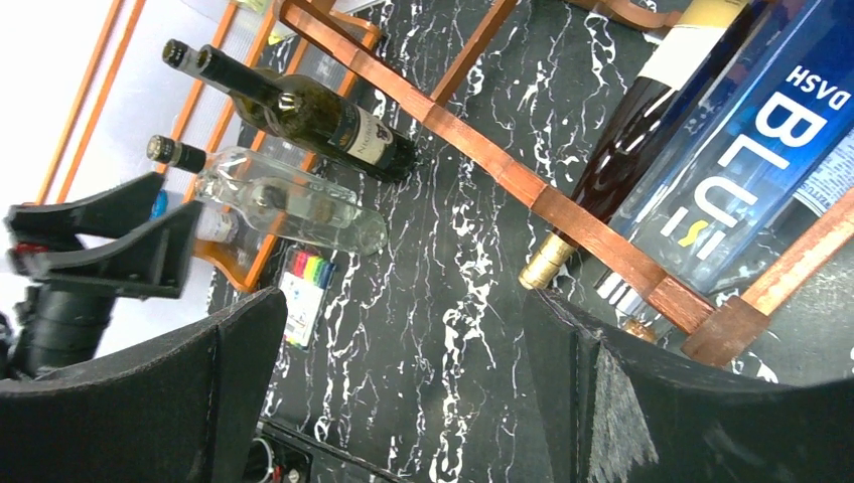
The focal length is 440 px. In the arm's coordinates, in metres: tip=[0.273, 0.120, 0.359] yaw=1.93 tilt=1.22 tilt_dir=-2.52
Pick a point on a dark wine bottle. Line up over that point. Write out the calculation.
Dark wine bottle: pixel (315, 120)
Spot straight below the gripper: (625, 337)
Offset right in the image ~ -0.254 m
Offset up in the image ~ 0.237 m
Image right, in the arm's axes = (cos(yaw), sin(yaw)) = (cos(1.93), sin(1.93)) = (-0.352, 0.936)
Image up, in the arm's axes = (-sin(yaw), cos(yaw)) = (-0.936, -0.352)
Move = offset right * image right + offset up * image up = -0.254 * (-0.352, 0.936) + 0.237 * (-0.936, -0.352) = (-0.132, -0.321) m
Target = tip + move = (0.273, 0.120) + (-0.132, -0.321) = (0.141, -0.201) m
Distance to move = sqrt((-0.132)**2 + (-0.321)**2) = 0.347 m
Already lined up (within 0.02 m)? 0.347 >= 0.02, so no
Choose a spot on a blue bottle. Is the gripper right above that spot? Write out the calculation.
Blue bottle: pixel (745, 150)
Spot straight below the gripper: (625, 337)
Offset right in the image ~ 0.110 m
Offset up in the image ~ 0.088 m
Image right, in the arm's axes = (cos(yaw), sin(yaw)) = (cos(1.93), sin(1.93)) = (-0.352, 0.936)
Image up, in the arm's axes = (-sin(yaw), cos(yaw)) = (-0.936, -0.352)
Move = offset right * image right + offset up * image up = 0.110 * (-0.352, 0.936) + 0.088 * (-0.936, -0.352) = (-0.121, 0.072) m
Target = tip + move = (0.273, 0.120) + (-0.121, 0.072) = (0.152, 0.192) m
Distance to move = sqrt((-0.121)**2 + 0.072**2) = 0.141 m
Lined up (within 0.02 m)? 0.141 >= 0.02, so no
